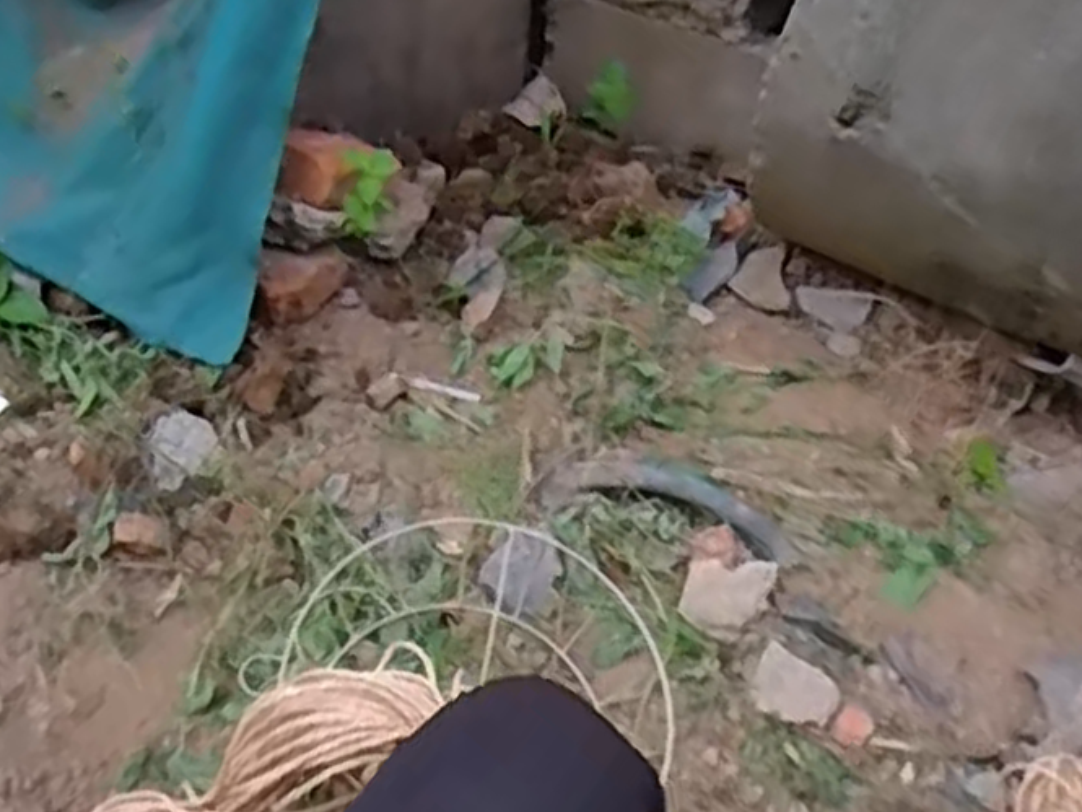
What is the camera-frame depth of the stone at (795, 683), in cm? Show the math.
Opposite edges: (755, 664), (834, 716)
True size across the view ≈ 7.6 cm
Size in the image = √((834 − 755)² + (716 − 664)²) = 95 px
Focal length ≈ 1110 px
Distance = focal length × true size ÷ size in the image = 1110 × 7.6 ÷ 95 = 88.8 cm
